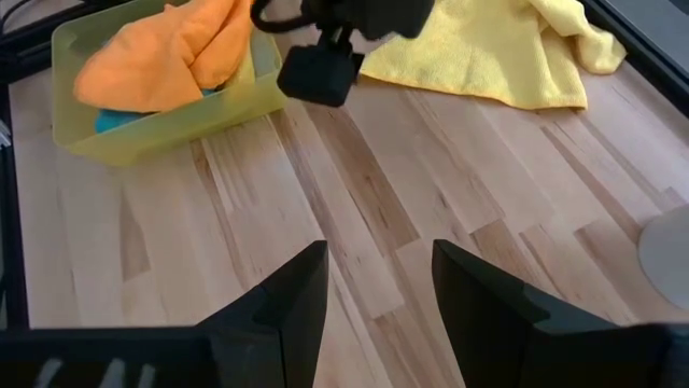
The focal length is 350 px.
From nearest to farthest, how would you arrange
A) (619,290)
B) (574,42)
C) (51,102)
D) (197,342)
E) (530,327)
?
(197,342), (530,327), (619,290), (574,42), (51,102)

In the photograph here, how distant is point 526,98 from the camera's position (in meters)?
0.40

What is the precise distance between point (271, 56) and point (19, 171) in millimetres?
352

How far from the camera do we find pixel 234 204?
1.271 ft

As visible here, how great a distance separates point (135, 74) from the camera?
0.37 m

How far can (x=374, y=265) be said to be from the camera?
0.35 m

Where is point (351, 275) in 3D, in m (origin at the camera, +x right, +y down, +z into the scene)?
(0.001, 0.079, 0.347)

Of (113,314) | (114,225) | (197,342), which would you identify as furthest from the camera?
(114,225)

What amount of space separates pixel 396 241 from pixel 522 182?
149 millimetres

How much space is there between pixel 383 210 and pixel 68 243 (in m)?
0.35

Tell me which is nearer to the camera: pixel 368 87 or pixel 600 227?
pixel 600 227

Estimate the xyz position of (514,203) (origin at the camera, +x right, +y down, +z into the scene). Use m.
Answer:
(0.169, 0.008, 0.360)

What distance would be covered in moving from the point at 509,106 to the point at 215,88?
33.2 centimetres

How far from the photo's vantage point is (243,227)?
37.6cm

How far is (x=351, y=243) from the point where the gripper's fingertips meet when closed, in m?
0.25

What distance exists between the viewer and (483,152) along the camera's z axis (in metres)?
0.38

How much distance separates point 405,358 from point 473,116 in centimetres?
27.0

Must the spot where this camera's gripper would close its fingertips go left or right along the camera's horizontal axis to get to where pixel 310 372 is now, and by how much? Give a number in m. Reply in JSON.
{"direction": "left", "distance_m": 0.020}

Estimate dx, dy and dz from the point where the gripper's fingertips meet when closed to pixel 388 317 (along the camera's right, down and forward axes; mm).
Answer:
(25, 97, 220)

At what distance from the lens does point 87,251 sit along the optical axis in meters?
0.38

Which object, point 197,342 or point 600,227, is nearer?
point 197,342

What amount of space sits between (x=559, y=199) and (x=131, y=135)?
45.6cm

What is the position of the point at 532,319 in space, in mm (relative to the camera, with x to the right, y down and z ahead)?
(32, 22, 60)

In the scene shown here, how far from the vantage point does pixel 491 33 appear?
441 millimetres

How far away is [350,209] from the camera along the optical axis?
373 mm

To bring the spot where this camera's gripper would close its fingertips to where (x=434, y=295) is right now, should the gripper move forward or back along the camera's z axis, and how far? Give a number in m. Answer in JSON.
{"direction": "forward", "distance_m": 0.224}

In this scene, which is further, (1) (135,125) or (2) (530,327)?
(1) (135,125)
